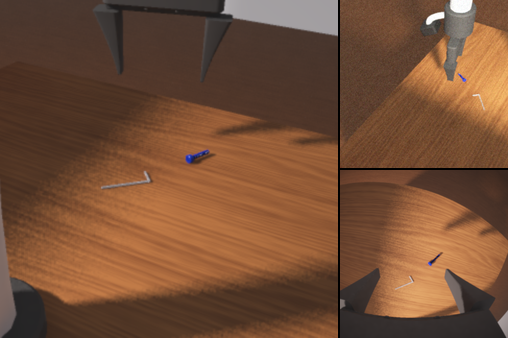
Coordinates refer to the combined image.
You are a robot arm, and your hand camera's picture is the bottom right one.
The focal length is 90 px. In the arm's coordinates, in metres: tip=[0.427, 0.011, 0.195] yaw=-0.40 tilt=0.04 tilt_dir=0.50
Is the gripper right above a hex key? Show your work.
Hex key: at (406, 284)
Spot straight below the gripper: (411, 254)
Gap right in the image ≈ -0.015 m
Gap up in the image ≈ -0.088 m
Image right, in the arm's axes = (cos(yaw), sin(yaw)) = (cos(-0.40), sin(-0.40)) = (0.921, -0.389)
Image up, in the arm's axes = (-sin(yaw), cos(yaw)) = (0.389, 0.921)
Move = gap right · image right + gap up · image up = -0.015 · (0.921, -0.389) + (-0.088) · (0.389, 0.921) = (-0.048, -0.075) m
New position = tip + move = (0.427, 0.011) + (-0.048, -0.075) = (0.379, -0.064) m
Distance to move = √((-0.048)² + (-0.075)²) = 0.089 m
Lined up (within 0.02 m)? 0.089 ≥ 0.02, so no
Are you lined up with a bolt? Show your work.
Bolt: at (433, 260)
Spot straight below the gripper: (411, 254)
Gap right in the image ≈ 0.055 m
Gap up in the image ≈ -0.014 m
Image right, in the arm's axes = (cos(yaw), sin(yaw)) = (cos(-0.40), sin(-0.40)) = (0.921, -0.389)
Image up, in the arm's axes = (-sin(yaw), cos(yaw)) = (0.389, 0.921)
Move = gap right · image right + gap up · image up = 0.055 · (0.921, -0.389) + (-0.014) · (0.389, 0.921) = (0.045, -0.034) m
New position = tip + move = (0.427, 0.011) + (0.045, -0.034) = (0.472, -0.023) m
Distance to move = √(0.045² + (-0.034)²) = 0.056 m
Lined up (within 0.02 m)? 0.056 ≥ 0.02, so no
